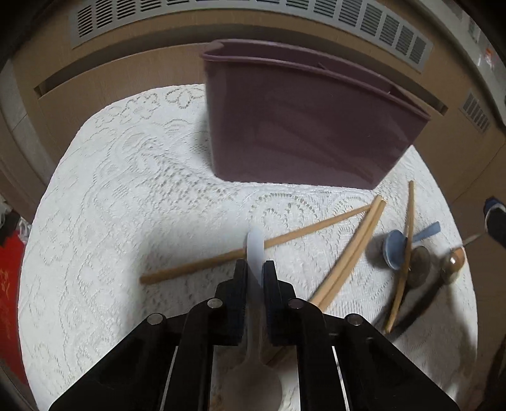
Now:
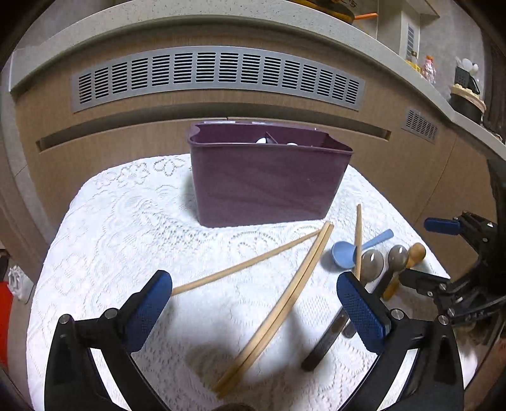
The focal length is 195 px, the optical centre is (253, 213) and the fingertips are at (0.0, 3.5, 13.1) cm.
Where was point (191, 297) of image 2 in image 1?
[190, 285]
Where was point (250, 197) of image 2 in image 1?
[286, 145]
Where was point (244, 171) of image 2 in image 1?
[282, 107]
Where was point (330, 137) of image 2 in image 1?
[397, 90]
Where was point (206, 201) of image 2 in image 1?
[224, 143]
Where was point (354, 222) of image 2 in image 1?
[406, 203]
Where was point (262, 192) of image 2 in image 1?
[302, 140]
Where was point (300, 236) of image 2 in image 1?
[346, 210]
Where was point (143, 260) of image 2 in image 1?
[134, 223]
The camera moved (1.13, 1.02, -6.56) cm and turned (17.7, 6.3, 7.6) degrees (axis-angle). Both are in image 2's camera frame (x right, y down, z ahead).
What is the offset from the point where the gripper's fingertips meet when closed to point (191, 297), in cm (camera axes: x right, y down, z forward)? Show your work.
Match in image 1: (190, 285)
Lens distortion: significant, but it mostly cancels in the depth
Corrected for the turn = (190, 285) rotated by (-17.7, -6.3, -7.6) degrees = (167, 383)
Parallax in y = 383 − 297 = 86 px
Pixels from centre = 383 − 213 = 170 px
Depth = (focal length × move down − pixels from centre × move ahead) ÷ parallax = (195 × 1.02 − 170 × (-6.56)) ÷ 86 = (198.9 − (-1115.2)) ÷ 86 = 1314.1 ÷ 86 = 15.3 cm
Right of the camera ≈ -5.4 cm
Down from the camera ≈ 7.4 cm
From the fingertips = (right, down, depth) − fingertips = (-5.4, 7.4, 15.3) − (0.0, 3.5, 13.1) = (-5.4, 3.9, 2.2) cm
Between the fingers? no
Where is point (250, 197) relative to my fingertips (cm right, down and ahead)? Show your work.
Match in image 1: (286, 145)
Lens distortion: too large to triangulate
Depth ≈ 21.0 cm
Right of the camera = (x − centre x) × depth ÷ focal length = (250 − 253) × 21.0 ÷ 195 = -0.3 cm
Down from the camera = (y − centre y) × depth ÷ focal length = (197 − 213) × 21.0 ÷ 195 = -1.7 cm
From the fingertips = (right, down, depth) − fingertips = (-0.3, -1.7, 21.0) − (0.0, 3.5, 13.1) = (-0.3, -5.2, 7.9) cm
Between the fingers? no
